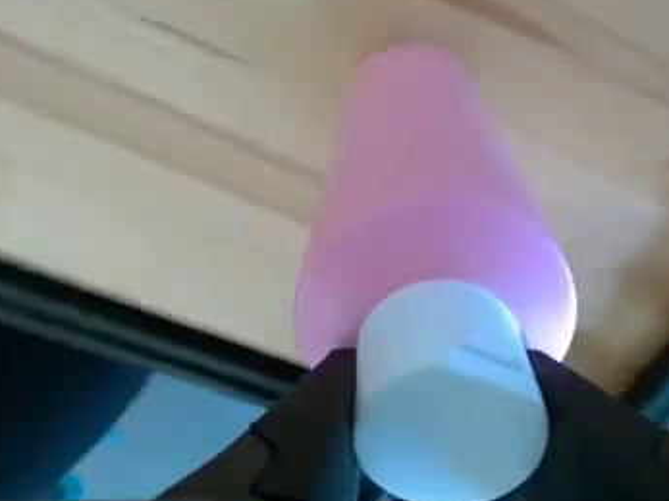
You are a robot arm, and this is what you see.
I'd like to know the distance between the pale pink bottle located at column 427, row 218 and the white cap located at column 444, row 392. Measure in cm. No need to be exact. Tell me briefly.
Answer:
Just about 3 cm.
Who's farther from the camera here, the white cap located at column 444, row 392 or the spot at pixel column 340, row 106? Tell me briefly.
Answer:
The spot at pixel column 340, row 106 is further away.
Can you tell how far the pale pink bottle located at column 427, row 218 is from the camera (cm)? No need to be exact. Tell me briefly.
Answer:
About 10 cm.
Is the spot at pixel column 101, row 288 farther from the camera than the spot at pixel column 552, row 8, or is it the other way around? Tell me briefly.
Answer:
The spot at pixel column 101, row 288 is the farther one.
